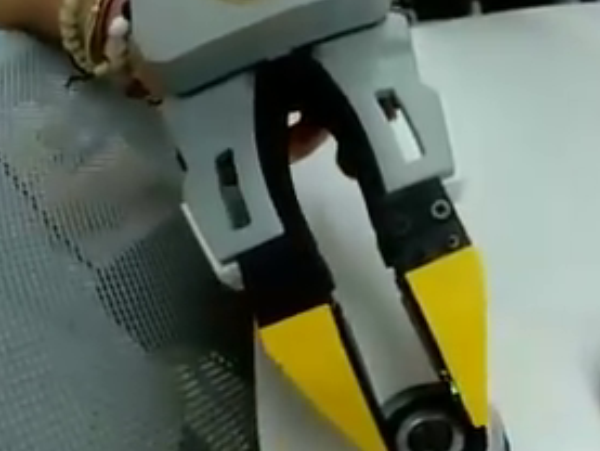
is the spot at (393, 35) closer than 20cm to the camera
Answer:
Yes
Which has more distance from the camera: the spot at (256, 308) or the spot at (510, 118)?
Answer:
The spot at (510, 118)
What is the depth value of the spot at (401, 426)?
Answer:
12.0cm
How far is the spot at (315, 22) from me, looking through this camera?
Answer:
12.5cm
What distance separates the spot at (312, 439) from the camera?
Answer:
14.8cm
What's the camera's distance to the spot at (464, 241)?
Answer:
11.4cm
